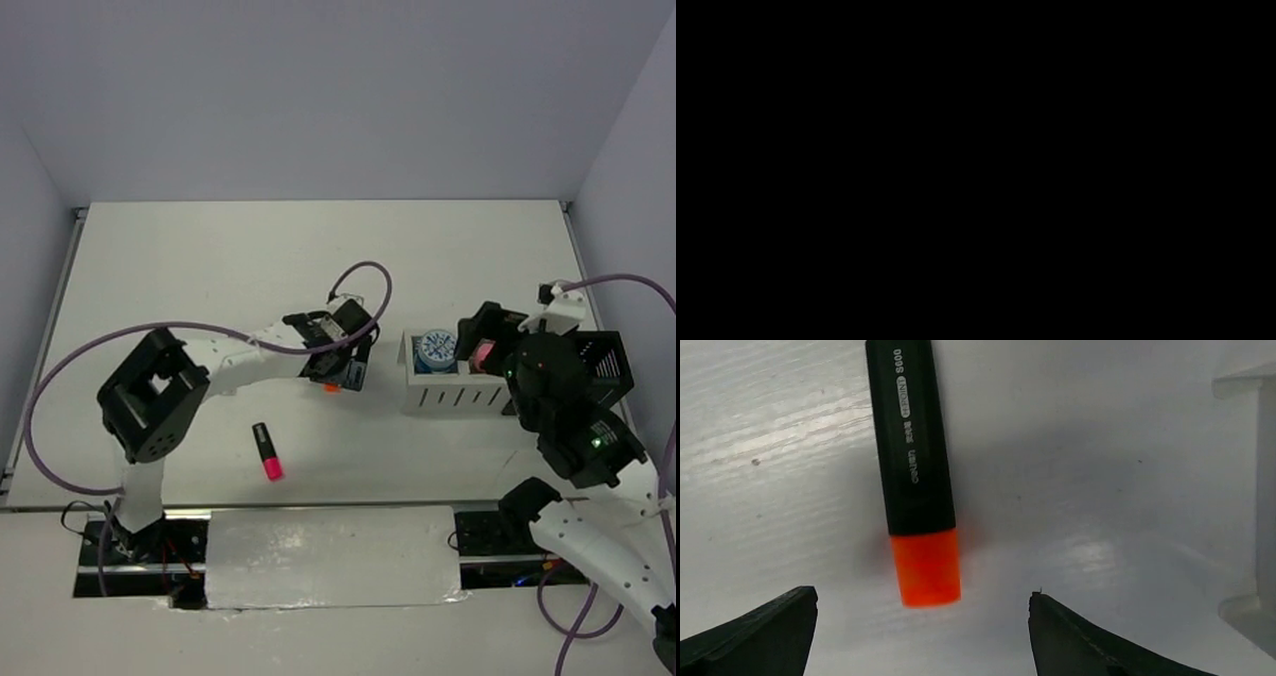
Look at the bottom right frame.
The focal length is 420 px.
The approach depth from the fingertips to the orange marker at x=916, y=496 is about 3.6 centimetres.
